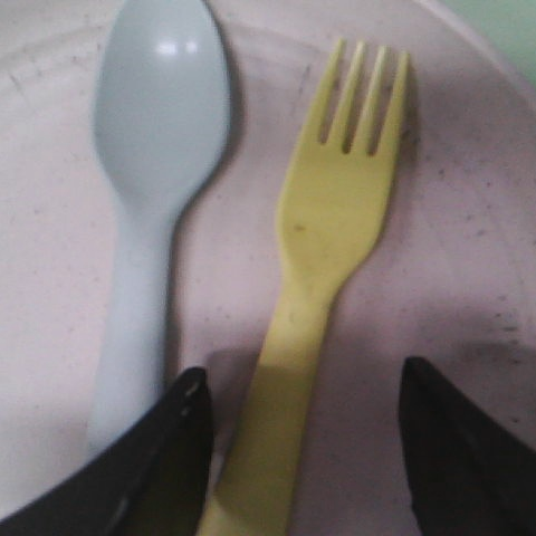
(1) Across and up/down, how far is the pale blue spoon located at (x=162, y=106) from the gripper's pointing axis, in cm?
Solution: Left 3.6 centimeters, then up 5.8 centimeters.
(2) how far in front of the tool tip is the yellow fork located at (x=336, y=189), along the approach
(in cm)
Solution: Approx. 3.1 centimeters.
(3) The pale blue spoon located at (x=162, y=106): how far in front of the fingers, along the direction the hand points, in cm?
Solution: Approx. 3.6 centimeters.
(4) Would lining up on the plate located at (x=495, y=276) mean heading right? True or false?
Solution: True.
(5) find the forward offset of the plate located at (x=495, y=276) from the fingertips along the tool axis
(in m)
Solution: Approx. 0.026 meters.
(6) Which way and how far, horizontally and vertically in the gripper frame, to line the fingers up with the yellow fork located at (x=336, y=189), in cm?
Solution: Right 0.6 centimeters, then up 3.9 centimeters.
